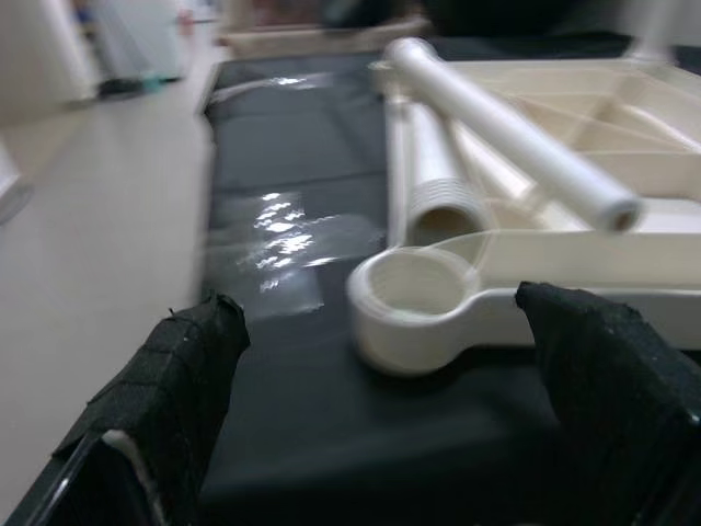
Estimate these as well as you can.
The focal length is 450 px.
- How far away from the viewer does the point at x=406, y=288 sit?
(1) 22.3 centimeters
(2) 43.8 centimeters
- 1
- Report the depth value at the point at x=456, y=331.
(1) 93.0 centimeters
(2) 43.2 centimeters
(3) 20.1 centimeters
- 3
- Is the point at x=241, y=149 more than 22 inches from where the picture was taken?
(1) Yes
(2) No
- 2
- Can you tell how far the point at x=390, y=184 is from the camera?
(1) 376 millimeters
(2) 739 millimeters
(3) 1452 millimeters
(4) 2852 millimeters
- 1
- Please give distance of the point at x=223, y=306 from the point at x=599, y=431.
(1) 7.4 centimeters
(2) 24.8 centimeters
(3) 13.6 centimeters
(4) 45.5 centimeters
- 1
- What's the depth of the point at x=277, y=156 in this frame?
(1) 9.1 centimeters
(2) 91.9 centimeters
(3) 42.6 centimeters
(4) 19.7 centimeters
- 3
